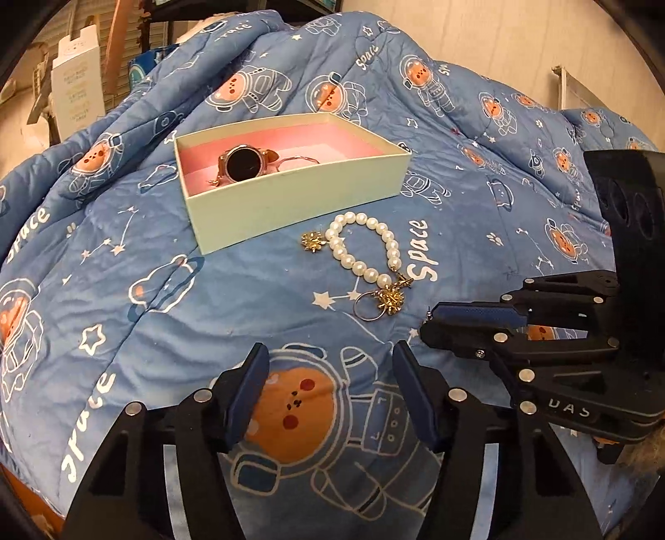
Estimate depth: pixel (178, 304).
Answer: 13.1 centimeters
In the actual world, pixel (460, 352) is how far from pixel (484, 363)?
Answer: 3.4 centimeters
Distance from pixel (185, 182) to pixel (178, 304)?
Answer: 16.6 centimeters
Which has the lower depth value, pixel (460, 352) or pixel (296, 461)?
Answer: Pixel (296, 461)
